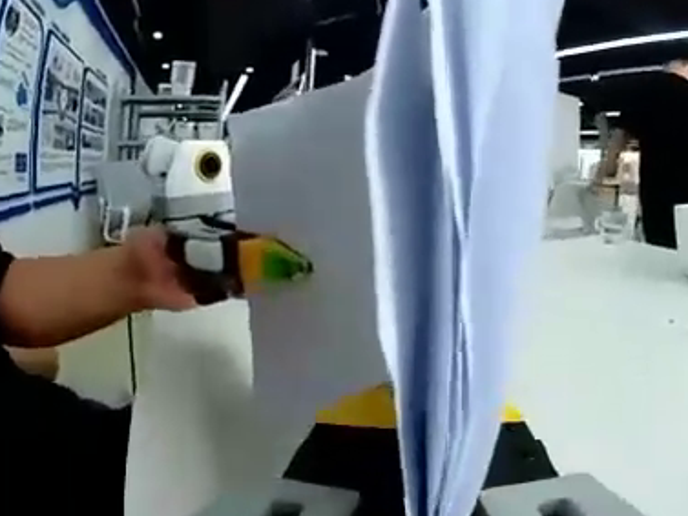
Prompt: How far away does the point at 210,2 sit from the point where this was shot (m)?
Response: 0.923

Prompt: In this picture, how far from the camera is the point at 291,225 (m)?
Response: 0.244

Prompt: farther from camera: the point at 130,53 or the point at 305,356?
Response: point at 130,53

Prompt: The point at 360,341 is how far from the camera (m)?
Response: 0.228

